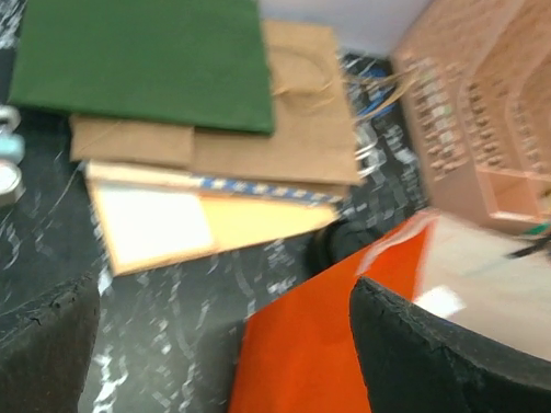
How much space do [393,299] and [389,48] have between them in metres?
0.692

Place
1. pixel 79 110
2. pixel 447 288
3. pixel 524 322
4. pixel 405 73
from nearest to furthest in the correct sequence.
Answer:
pixel 447 288 < pixel 524 322 < pixel 79 110 < pixel 405 73

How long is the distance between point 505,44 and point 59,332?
0.722 m

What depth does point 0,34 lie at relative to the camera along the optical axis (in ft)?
1.626

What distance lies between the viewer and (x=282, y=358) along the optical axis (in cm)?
35.9

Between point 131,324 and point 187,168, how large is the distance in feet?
0.533

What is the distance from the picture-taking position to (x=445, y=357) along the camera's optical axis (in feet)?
0.288

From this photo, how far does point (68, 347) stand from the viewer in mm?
117

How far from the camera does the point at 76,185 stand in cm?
45.8

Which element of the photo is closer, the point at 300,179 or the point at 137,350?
the point at 137,350

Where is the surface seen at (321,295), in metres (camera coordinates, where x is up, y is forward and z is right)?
(-0.062, 0.334, 0.031)

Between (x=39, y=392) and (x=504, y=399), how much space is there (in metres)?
0.091

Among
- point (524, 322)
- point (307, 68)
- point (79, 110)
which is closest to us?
point (524, 322)

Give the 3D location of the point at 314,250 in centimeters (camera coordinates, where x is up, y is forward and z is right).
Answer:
(-4.8, 52.3, 4.2)

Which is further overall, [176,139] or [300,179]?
[300,179]

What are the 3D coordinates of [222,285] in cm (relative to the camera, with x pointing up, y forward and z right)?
(-8.1, 47.8, -5.4)

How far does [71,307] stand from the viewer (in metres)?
0.120

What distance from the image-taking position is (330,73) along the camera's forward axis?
0.612 m

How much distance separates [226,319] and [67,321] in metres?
0.358

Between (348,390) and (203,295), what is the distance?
230 millimetres

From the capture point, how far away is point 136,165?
1.513 ft

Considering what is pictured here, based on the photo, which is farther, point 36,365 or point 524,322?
point 524,322

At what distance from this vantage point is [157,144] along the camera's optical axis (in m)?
0.468
